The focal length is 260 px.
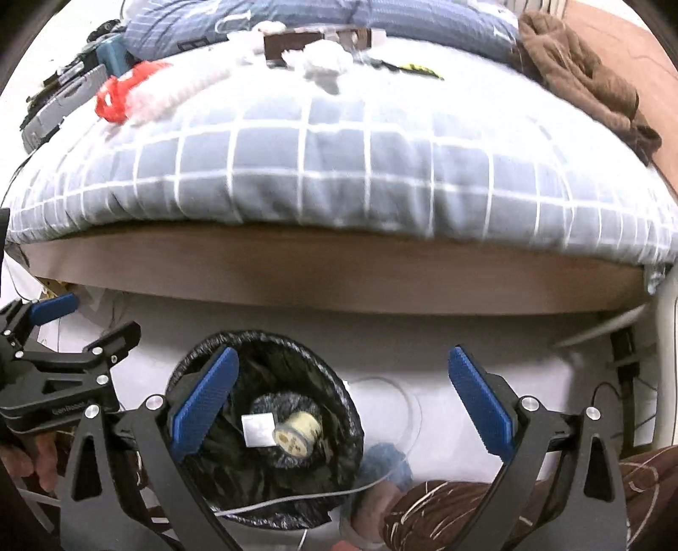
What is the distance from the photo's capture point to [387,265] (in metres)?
0.261

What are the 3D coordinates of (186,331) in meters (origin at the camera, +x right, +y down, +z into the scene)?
(-0.408, 0.142, 0.573)

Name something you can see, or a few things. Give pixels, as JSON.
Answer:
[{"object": "brown blanket", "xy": [584, 80]}]

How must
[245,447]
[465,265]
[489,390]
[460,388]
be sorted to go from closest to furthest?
[489,390], [460,388], [465,265], [245,447]

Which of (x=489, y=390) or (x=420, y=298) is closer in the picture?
(x=489, y=390)

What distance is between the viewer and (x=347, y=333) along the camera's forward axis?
0.593 meters

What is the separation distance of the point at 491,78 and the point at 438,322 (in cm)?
54.8

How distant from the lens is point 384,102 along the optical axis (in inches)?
6.65

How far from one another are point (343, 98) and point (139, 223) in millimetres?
243

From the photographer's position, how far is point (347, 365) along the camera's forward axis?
1.828 feet

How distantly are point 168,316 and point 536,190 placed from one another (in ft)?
2.582

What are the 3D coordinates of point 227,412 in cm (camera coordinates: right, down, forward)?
(-22.9, 26.4, 42.2)

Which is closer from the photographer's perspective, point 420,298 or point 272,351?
point 420,298

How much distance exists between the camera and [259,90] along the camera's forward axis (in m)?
0.166

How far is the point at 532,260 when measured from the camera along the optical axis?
0.234m

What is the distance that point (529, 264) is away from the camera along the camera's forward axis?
0.242 meters

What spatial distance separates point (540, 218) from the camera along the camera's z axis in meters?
0.165

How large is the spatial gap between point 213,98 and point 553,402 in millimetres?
920
